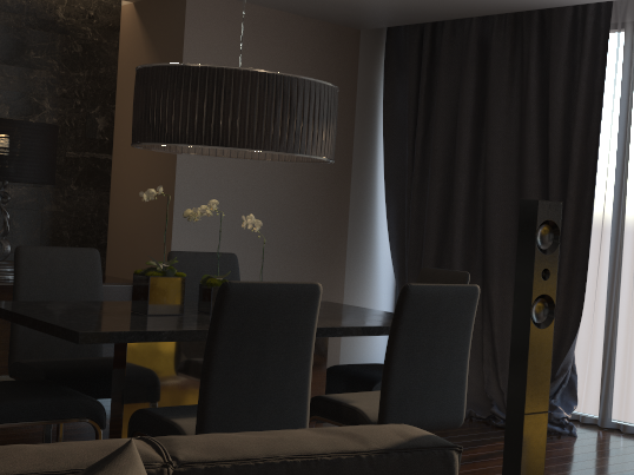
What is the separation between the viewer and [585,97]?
6.06 meters

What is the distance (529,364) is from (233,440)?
0.83m

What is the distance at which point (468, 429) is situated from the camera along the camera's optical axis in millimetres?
5976

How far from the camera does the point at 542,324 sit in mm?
2774

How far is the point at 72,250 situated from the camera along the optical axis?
5.06 m

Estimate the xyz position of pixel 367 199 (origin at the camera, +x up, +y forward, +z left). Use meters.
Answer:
(0.27, 7.50, -0.36)

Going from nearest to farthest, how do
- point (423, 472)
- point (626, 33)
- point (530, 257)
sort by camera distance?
1. point (423, 472)
2. point (530, 257)
3. point (626, 33)

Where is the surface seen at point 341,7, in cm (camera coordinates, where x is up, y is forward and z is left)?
(145, 665, -16)

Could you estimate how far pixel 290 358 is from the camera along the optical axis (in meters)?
3.52

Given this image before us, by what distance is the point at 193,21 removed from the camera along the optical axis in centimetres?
661

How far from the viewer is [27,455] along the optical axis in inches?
87.5

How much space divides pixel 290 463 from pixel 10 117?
17.1ft

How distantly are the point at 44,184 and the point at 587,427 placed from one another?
3.69 metres

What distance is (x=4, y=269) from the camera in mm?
6603

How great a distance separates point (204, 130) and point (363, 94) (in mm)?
3526

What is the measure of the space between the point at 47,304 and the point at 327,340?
112cm

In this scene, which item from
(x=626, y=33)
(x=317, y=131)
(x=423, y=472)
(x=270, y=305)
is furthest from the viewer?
(x=626, y=33)

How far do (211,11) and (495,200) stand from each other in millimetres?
2110

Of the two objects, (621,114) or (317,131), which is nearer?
(317,131)

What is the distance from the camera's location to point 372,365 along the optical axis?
4.97m

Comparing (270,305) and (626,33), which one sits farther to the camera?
(626,33)

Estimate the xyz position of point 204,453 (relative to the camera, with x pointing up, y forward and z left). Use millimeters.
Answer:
(-461, 2312, 234)

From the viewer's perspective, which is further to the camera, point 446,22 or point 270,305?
point 446,22
